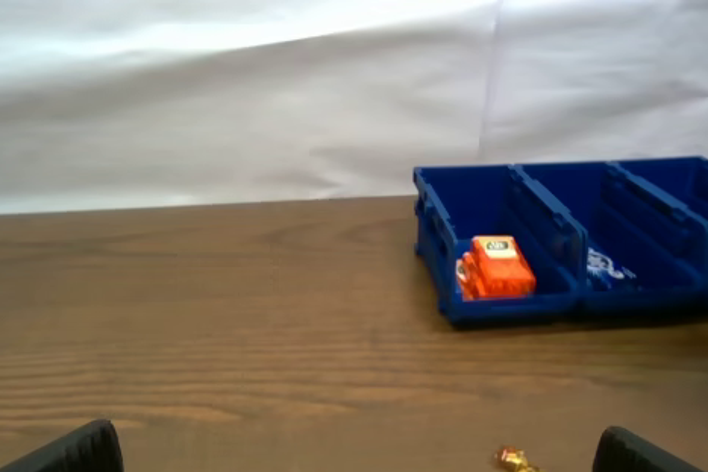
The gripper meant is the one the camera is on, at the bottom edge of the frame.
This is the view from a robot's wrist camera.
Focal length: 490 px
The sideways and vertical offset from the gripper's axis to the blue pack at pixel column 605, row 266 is 20.5 cm to the right and 11.1 cm down.
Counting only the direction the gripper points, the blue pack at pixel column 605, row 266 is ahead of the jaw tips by 33.0 cm.
